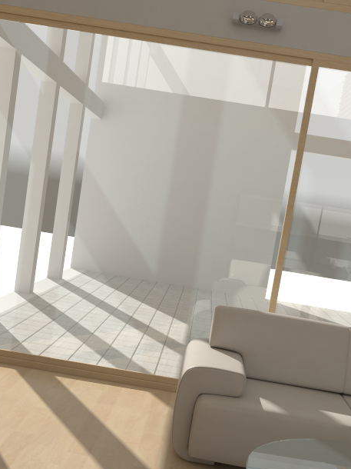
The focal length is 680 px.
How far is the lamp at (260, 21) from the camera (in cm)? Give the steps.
Endpoints: (232, 18), (282, 26)
True size ≈ 36.3 cm
Size in pixels = √((282 − 232)² + (26 − 18)²) = 51 px
Distance = focal length × true size ÷ size in pixels = 680 × 36.3 ÷ 51 = 484.0 cm
